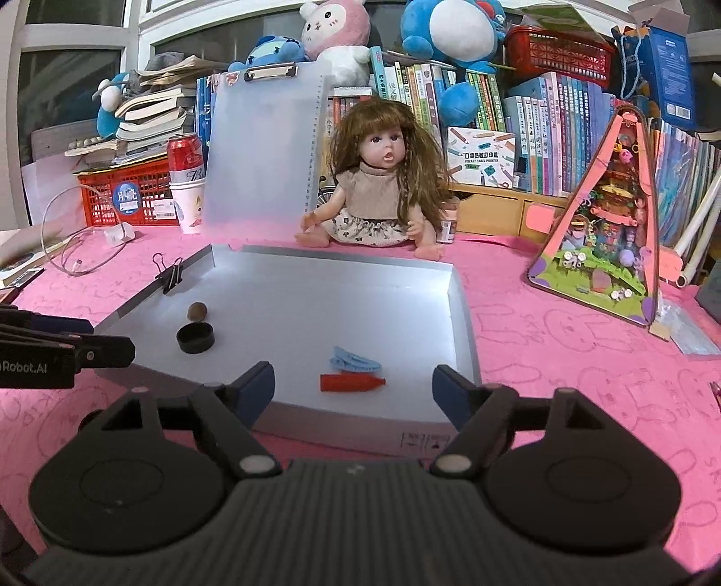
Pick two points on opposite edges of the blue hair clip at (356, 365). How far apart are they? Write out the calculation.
Actual size ≈ 3.8 cm
Opposite edges: (331, 357), (378, 372)
Size in the image = √((378 - 331)² + (372 - 357)²) = 49 px
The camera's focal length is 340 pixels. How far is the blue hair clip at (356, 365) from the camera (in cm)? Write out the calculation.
Depth = focal length · actual size / size in the image = 340 · 3.8 / 49 = 26.4 cm
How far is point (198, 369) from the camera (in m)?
0.242
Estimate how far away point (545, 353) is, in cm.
27.3
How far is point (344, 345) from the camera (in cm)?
28.1
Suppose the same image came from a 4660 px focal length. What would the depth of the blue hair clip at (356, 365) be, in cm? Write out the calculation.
Depth = focal length · actual size / size in the image = 4660 · 3.8 / 49 = 361.4 cm
